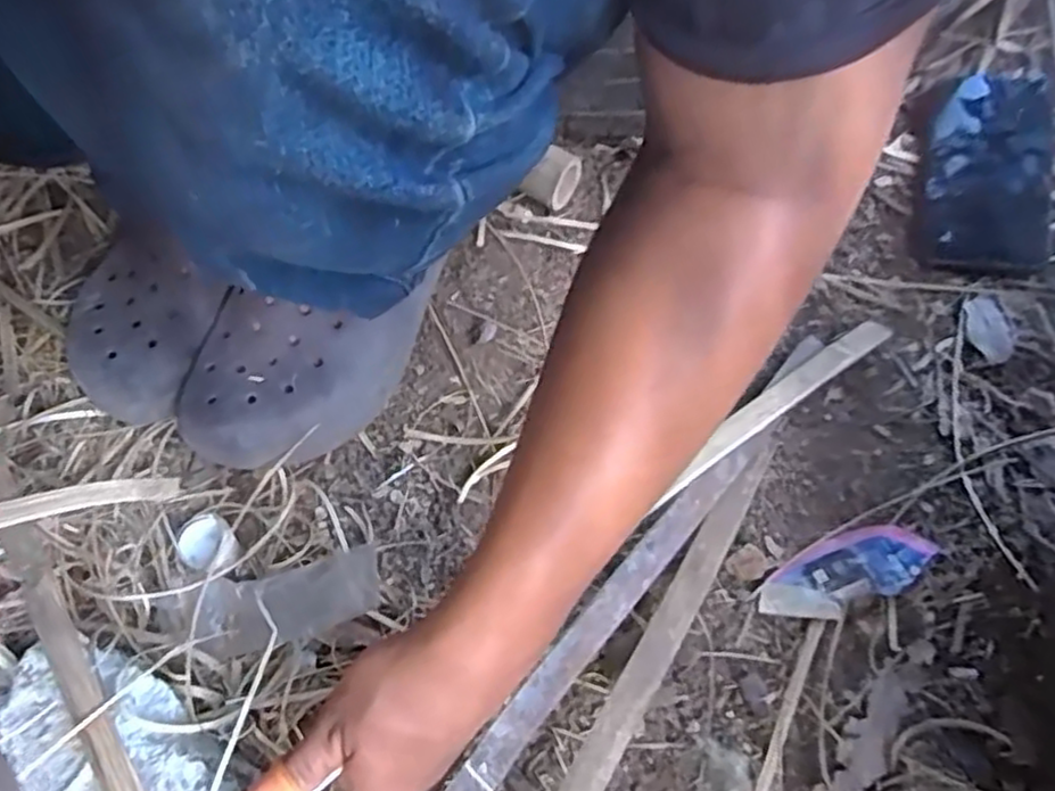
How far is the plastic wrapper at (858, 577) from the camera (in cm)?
42.3
